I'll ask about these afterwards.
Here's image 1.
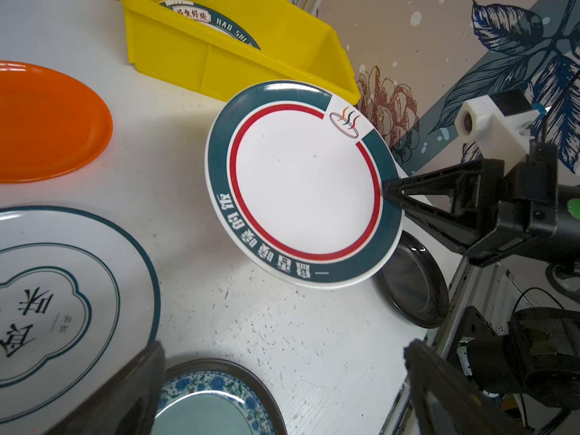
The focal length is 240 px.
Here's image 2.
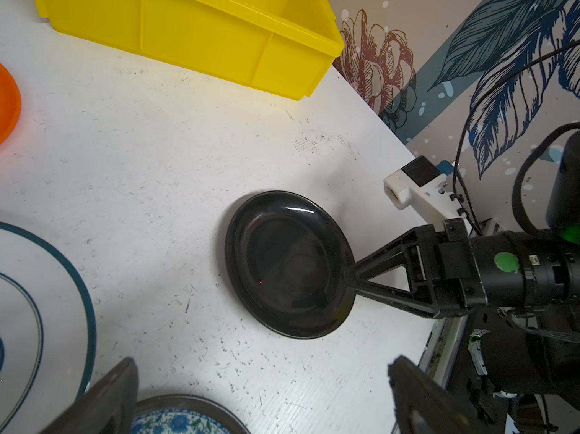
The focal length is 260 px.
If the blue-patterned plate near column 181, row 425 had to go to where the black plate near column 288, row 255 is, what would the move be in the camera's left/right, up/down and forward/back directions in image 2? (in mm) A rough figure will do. right by 86 millimeters / up by 100 millimeters / forward by 104 millimeters
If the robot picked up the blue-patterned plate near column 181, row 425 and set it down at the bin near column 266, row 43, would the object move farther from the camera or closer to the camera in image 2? farther
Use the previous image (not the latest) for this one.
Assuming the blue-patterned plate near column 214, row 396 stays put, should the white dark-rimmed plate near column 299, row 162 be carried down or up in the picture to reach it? down
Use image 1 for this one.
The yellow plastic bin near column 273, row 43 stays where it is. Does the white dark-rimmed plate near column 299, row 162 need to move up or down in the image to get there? up
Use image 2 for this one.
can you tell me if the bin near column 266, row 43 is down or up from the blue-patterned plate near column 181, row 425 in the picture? up
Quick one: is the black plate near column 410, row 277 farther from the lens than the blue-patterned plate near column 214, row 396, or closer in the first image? farther
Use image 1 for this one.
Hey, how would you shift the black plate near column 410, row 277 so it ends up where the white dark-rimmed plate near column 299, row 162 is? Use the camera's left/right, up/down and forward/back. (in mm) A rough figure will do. left by 193 millimeters / up by 142 millimeters / back by 175 millimeters
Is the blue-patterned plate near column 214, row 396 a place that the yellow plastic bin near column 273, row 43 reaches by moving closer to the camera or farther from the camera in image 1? closer
